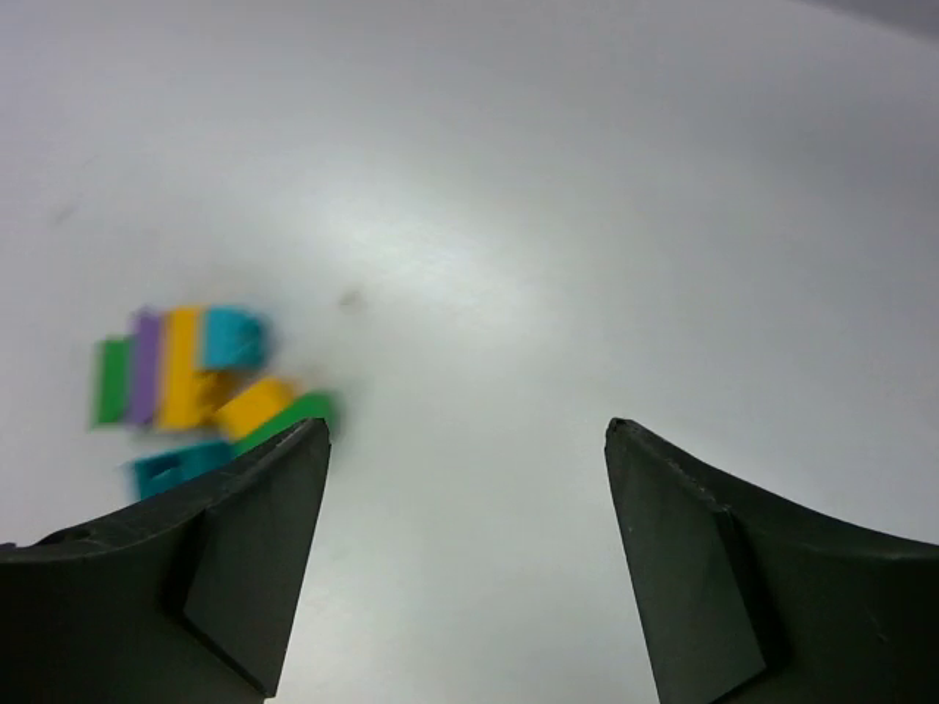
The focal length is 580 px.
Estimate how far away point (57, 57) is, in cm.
36.7
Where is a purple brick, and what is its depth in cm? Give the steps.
Location: (144, 363)
Endpoints: (142, 423), (148, 312)
Size in pixels = sqrt((148 - 142)^2 + (423 - 312)^2) = 111 px
Physical size ≈ 6.4 cm
Distance = focal length * physical size / size in pixels = 580 * 6.4 / 111 = 33.4 cm
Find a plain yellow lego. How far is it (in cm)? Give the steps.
Location: (269, 395)
Endpoints: (221, 430), (286, 384)
Size in pixels = sqrt((286 - 221)^2 + (430 - 384)^2) = 80 px
Physical size ≈ 4.3 cm
Distance = focal length * physical size / size in pixels = 580 * 4.3 / 80 = 31.2 cm
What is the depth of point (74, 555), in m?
0.063
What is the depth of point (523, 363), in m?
0.307
